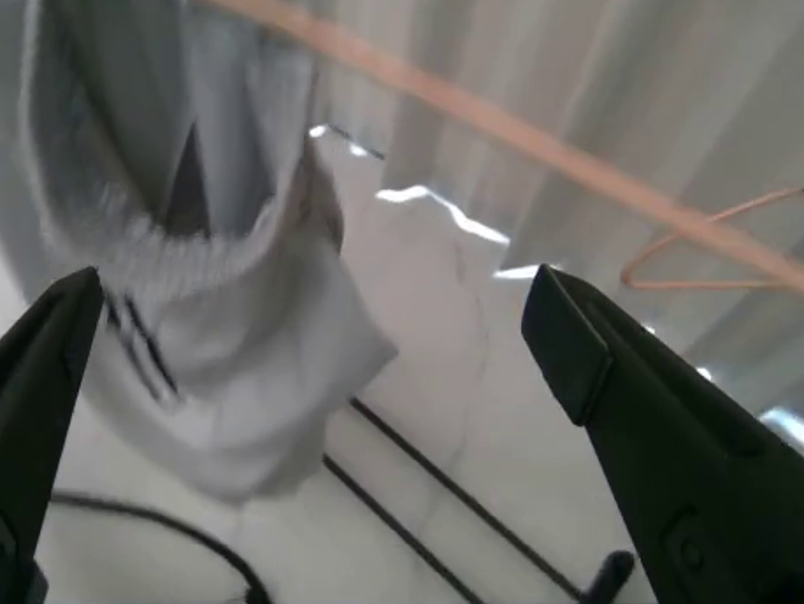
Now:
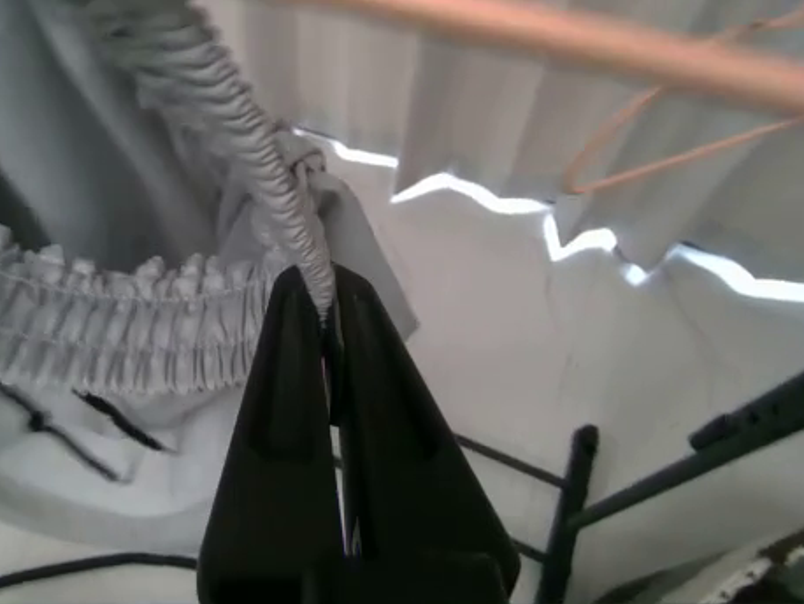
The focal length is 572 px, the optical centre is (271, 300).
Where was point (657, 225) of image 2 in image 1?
[764, 383]
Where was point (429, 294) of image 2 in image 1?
[505, 374]
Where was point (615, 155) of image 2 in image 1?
[737, 299]
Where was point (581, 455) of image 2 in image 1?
[610, 579]
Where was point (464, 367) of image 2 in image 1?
[517, 454]
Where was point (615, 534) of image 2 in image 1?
out of view
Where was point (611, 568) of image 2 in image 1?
out of view
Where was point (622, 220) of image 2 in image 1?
[727, 367]
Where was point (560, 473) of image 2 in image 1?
[582, 588]
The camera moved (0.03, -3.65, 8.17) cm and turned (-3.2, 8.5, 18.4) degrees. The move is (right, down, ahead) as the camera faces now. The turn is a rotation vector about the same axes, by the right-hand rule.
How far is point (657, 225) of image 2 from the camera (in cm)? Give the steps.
In image 1: (764, 383)
Lens distortion: too large to triangulate
Depth ≈ 115.9 cm
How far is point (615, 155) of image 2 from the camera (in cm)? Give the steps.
In image 1: (737, 299)
Lens distortion: too large to triangulate
Depth ≈ 108.9 cm
